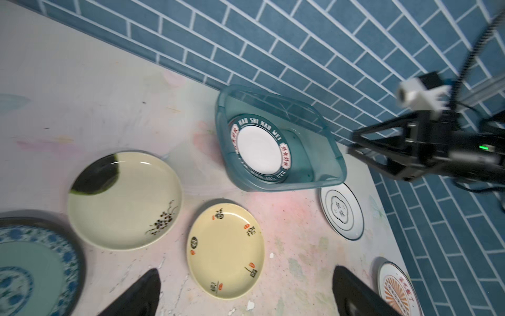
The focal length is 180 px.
Operator: Is the gripper going to be short of the blue patterned plate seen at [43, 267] even after moving 3cm in the direction it points? Reply YES or NO.
Robot: YES
Operator: how far is the blue patterned plate off the gripper centerline, left or right (centimetres)?
Robot: The lateral offset of the blue patterned plate from the gripper fingertips is 24.9cm to the left.
